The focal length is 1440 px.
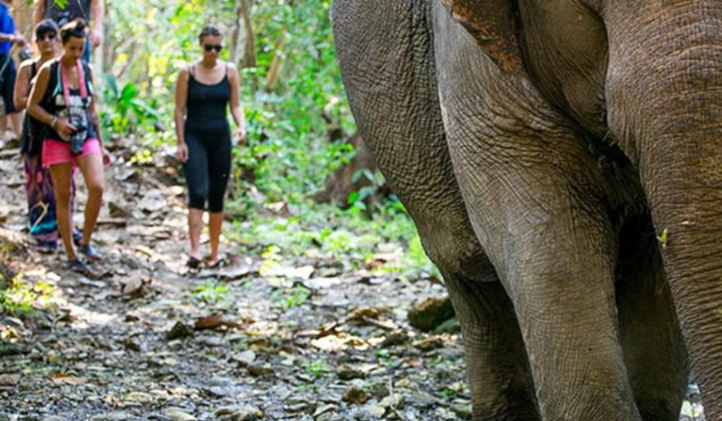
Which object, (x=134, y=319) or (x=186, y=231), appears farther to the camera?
(x=186, y=231)

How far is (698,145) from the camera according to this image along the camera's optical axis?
3.78 meters

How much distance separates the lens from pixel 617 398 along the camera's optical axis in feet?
14.8

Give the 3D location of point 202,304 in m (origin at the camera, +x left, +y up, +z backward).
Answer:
(1.20, -0.71, -10.89)

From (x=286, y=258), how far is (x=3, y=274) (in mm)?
3580

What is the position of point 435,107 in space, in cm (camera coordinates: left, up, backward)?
(-29, 41, -569)

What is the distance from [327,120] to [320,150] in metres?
1.04

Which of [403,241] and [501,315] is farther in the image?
[403,241]

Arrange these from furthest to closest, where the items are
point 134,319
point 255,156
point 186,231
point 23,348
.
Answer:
point 255,156 → point 186,231 → point 134,319 → point 23,348

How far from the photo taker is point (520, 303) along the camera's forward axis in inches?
185

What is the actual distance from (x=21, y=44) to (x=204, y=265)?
3.17 meters

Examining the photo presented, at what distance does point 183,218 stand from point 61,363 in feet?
23.2

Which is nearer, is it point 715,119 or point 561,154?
point 715,119

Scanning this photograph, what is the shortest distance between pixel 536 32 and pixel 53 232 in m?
8.47

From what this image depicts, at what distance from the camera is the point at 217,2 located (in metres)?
21.1

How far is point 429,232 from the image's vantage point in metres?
6.14

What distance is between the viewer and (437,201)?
19.3ft

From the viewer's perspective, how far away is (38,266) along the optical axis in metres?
11.5

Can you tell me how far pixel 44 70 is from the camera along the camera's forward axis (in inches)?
452

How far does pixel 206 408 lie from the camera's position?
23.9ft

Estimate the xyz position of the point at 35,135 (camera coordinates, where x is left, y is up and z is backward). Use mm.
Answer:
(2692, 620, -11929)

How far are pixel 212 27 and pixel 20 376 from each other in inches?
210

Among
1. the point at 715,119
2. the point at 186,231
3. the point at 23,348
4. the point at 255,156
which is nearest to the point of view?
the point at 715,119
